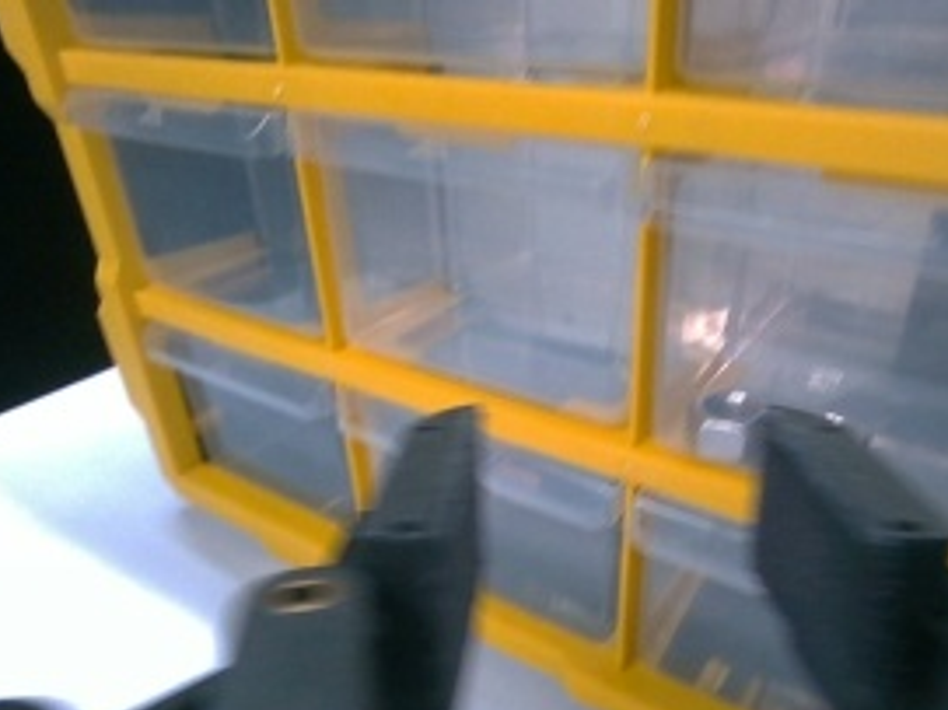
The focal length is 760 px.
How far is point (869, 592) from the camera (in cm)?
7.6
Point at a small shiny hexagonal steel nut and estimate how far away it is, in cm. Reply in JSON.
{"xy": [729, 410], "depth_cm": 20.1}
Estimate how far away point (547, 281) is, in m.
0.216
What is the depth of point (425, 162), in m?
0.208
